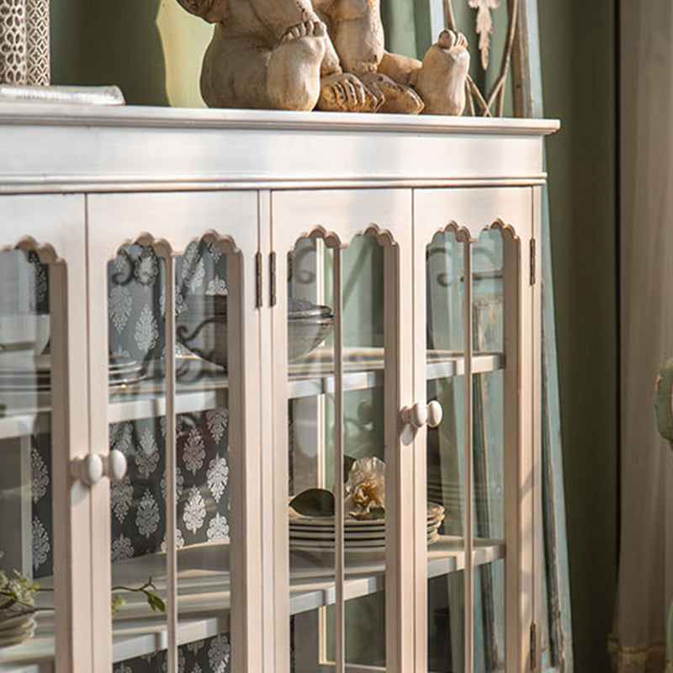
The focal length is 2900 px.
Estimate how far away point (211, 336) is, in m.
3.572
